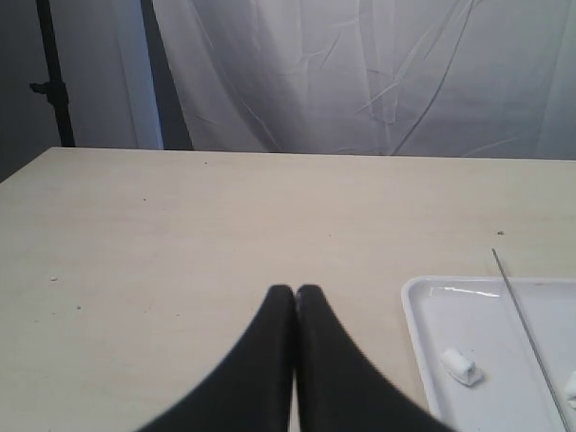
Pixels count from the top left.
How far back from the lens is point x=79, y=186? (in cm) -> ~61.3 cm
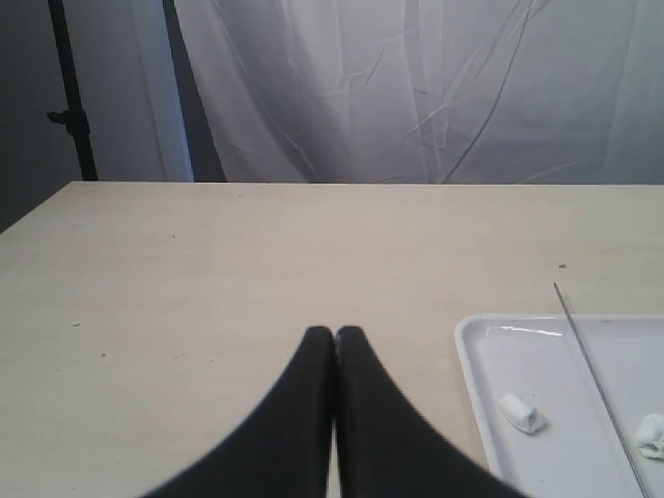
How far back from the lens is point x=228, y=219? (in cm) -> ~61.3 cm
